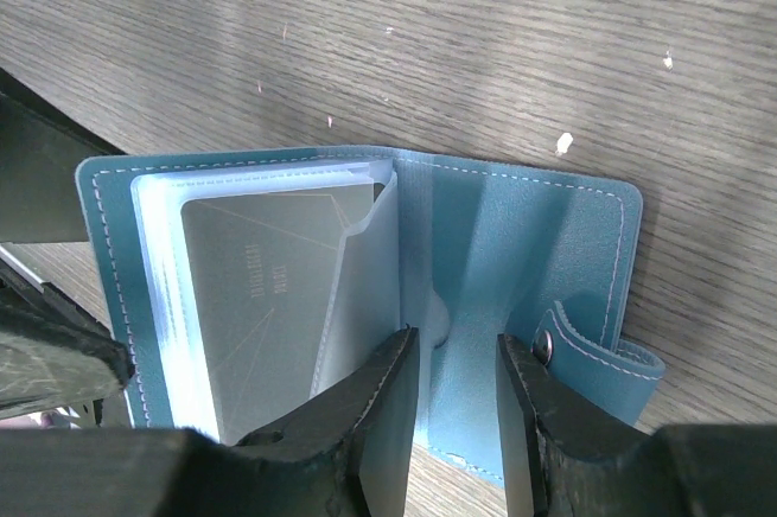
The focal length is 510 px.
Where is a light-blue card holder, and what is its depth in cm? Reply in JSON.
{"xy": [280, 254], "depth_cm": 13.2}
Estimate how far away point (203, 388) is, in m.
0.13
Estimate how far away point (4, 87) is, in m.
0.14
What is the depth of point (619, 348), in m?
0.13
